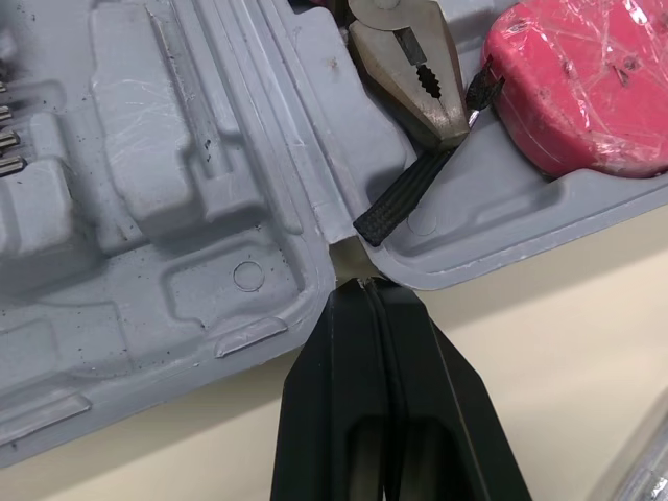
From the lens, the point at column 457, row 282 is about 4 in away.
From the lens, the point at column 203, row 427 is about 4 in away.
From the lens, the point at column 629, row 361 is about 4 in away.
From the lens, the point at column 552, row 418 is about 4 in away.
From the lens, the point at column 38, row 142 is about 4 in away.
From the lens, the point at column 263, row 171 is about 4 in away.
